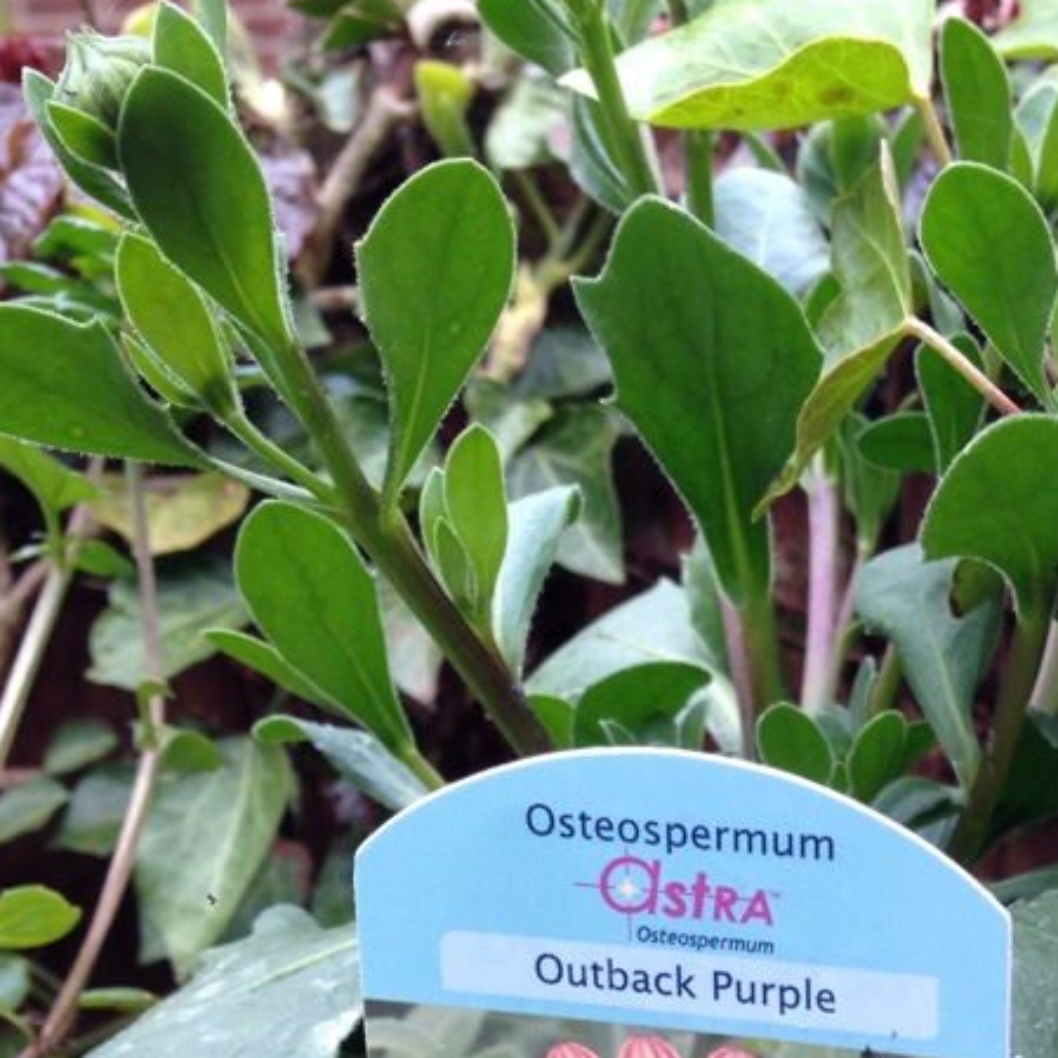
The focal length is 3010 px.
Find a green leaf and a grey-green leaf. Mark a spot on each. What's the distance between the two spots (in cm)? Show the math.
Green leaf: pixel (705, 375), depth ~ 30.4 cm
Grey-green leaf: pixel (206, 1040), depth ~ 31.3 cm
Difference in the image plane ~ 8.5 cm
Depth difference = 31.3 - 30.4 = 0.9 cm
Total distance = sqrt(difference in the image plane**2 + depth difference**2) = sqrt(8.5**2 + 0.9**2) = 8.5 cm
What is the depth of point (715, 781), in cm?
28.3
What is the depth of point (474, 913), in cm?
29.3
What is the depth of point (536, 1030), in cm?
29.5
